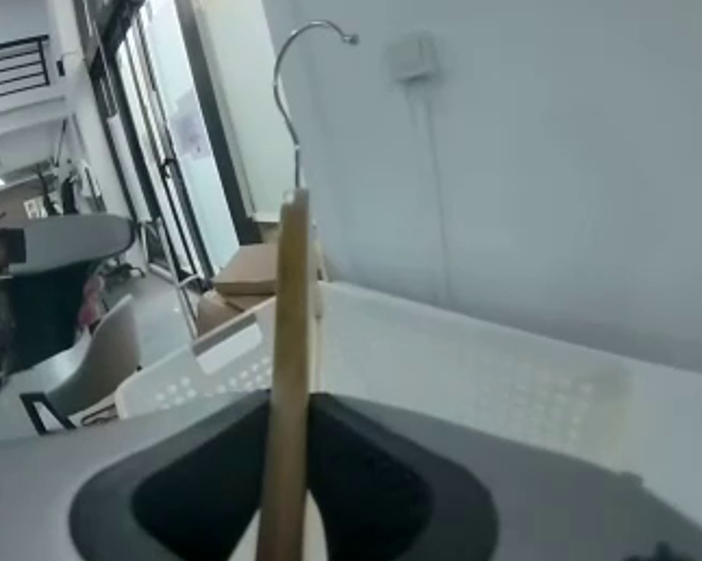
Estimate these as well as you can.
### How far from the camera would you say point <420, 353> is (cm)? A rough figure will do.
approximately 33 cm

### What depth does the camera see point <351, 257> at (cm)? A rough figure will do.
approximately 93 cm

### From this vantage point, how far off is point <418, 368> (cm)? A rough figure will do.
approximately 34 cm

### So how far away from us is point <146, 214> in this picture (cm)? A rough figure will do.
approximately 287 cm

### how far apart point <194, 344> and point <351, 257>
Report lengths in cm. A rough figure will do.
approximately 65 cm

### Estimate the distance from the camera to point <74, 96>. Report lengths in cm. A rough figure will do.
approximately 254 cm

